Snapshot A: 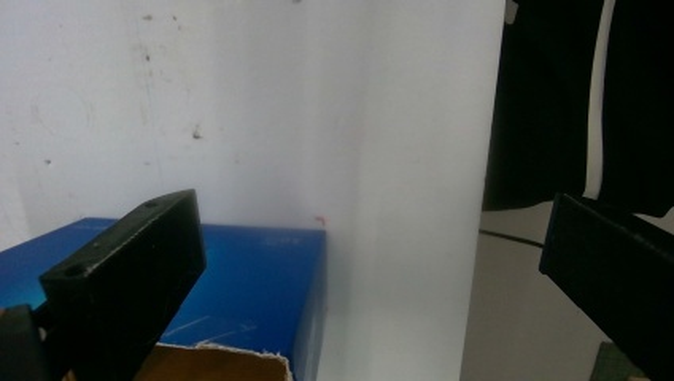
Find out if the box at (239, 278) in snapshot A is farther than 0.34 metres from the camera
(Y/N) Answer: N.
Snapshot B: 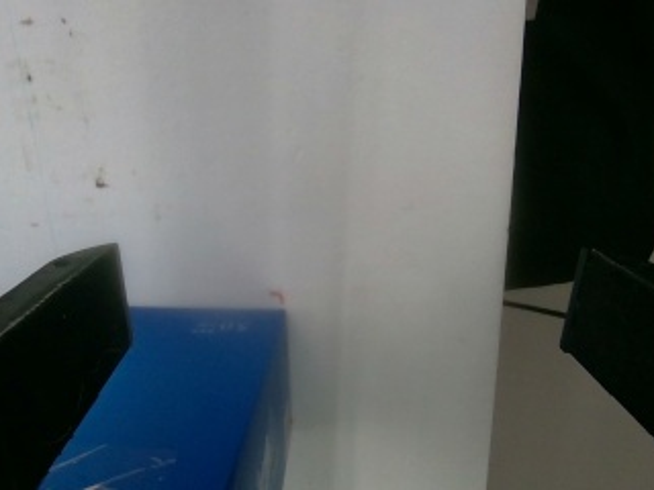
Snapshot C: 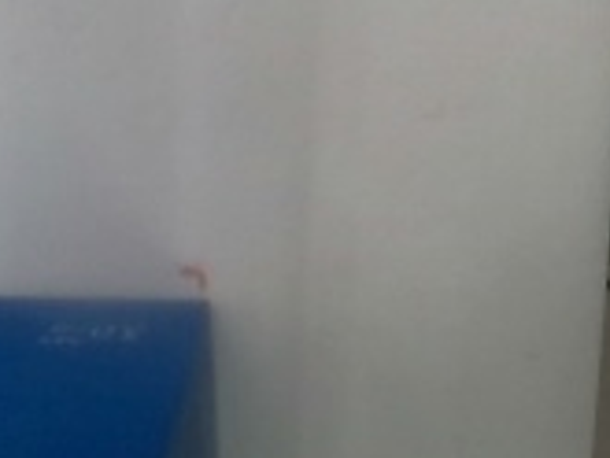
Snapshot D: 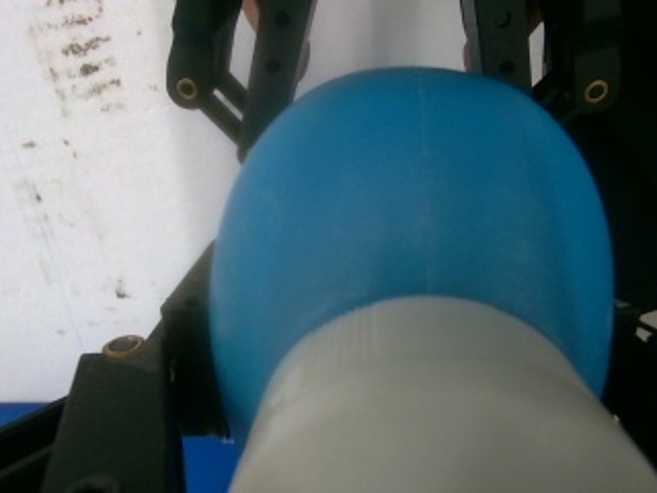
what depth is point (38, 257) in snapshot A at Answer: 0.26 metres.
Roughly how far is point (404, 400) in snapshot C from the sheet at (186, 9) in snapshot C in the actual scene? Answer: 0.16 metres.
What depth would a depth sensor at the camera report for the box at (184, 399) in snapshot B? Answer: 0.20 metres.
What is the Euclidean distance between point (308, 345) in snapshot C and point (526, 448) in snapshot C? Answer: 0.09 metres.
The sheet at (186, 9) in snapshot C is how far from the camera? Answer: 0.26 metres.
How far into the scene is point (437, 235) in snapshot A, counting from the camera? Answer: 0.32 metres.
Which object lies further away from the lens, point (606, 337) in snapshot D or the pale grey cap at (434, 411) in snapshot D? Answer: Point (606, 337) in snapshot D.
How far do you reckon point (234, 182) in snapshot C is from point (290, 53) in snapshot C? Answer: 0.05 metres.
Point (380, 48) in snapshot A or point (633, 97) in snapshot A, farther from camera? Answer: Point (633, 97) in snapshot A.
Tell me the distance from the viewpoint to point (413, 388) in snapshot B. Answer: 0.31 metres.
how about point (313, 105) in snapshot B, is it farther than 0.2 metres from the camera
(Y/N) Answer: Y.
